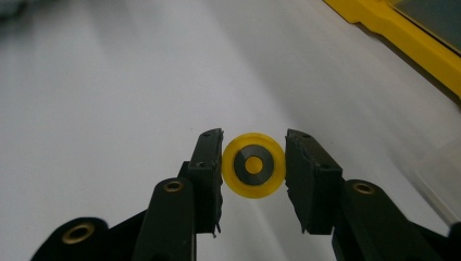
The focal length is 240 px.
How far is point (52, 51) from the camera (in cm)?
24.5
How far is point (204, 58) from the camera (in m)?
0.221
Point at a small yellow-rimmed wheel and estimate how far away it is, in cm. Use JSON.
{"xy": [253, 154], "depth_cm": 8.9}
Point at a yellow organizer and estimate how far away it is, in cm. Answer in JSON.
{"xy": [373, 13], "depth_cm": 19.9}
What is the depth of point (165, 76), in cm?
21.4
